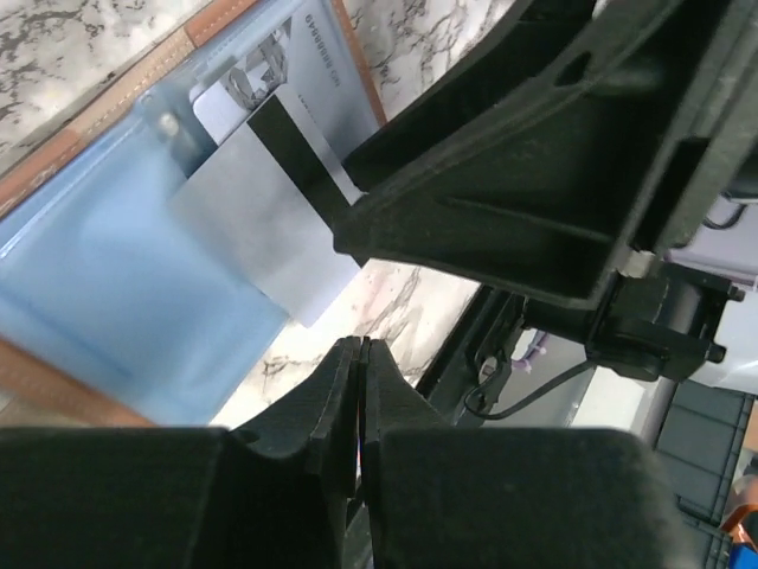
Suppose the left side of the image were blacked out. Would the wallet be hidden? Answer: yes
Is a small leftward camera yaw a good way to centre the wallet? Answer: yes
